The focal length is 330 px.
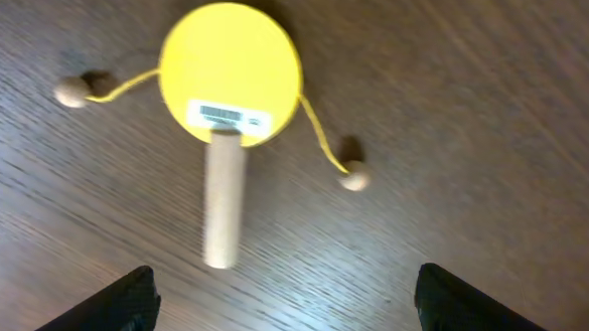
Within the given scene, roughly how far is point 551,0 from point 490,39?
22 millimetres

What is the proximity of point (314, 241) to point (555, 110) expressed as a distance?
0.366ft

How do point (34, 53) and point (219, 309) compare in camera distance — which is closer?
point (34, 53)

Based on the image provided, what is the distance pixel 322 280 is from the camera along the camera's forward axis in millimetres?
162

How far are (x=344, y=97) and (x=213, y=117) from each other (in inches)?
1.98

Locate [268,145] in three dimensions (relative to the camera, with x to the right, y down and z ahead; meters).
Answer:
(-0.011, -0.008, 0.135)

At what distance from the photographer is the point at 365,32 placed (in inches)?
4.64

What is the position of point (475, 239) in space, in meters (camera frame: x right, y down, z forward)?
(0.084, 0.035, 0.151)

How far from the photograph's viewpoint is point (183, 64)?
0.372ft

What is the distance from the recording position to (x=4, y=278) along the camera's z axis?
16.5 centimetres

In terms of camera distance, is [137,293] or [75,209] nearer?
[137,293]

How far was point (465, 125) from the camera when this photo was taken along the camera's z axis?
0.428ft

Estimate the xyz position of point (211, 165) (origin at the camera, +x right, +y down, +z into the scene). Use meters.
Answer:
(-0.032, 0.000, 0.125)

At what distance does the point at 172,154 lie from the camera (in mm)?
138

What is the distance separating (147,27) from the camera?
119mm

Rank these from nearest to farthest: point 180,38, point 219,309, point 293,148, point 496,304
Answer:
point 496,304 → point 180,38 → point 293,148 → point 219,309

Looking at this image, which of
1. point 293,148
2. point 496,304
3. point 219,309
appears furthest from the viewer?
point 219,309

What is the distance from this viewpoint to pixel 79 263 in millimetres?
161

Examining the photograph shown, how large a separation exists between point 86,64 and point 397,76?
0.12 meters

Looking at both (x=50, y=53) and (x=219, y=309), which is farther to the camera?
(x=219, y=309)

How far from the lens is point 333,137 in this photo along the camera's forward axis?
13.3 centimetres

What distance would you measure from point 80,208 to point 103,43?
0.08 m

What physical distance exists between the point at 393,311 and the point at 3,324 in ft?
0.70
